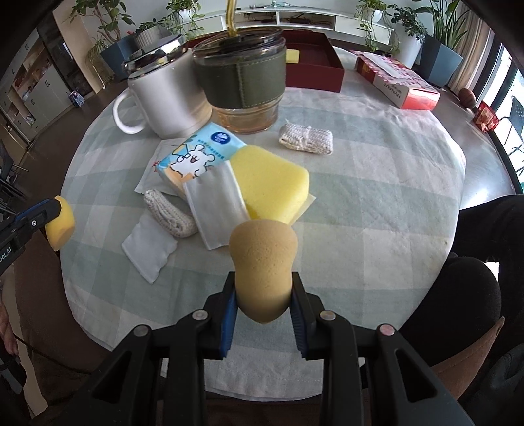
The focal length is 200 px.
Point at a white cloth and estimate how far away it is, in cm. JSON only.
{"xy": [148, 246], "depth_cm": 16.8}
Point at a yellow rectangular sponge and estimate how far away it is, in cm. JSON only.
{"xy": [273, 185], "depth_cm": 14.1}
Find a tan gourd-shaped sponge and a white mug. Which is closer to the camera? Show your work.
Tan gourd-shaped sponge: pixel (262, 246), depth ≈ 9.8 cm
White mug: pixel (168, 95), depth ≈ 15.7 cm
Comparison: 9.8 < 15.7
Answer: tan gourd-shaped sponge
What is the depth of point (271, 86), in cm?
15.0
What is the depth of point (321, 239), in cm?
16.0
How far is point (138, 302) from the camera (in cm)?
14.9
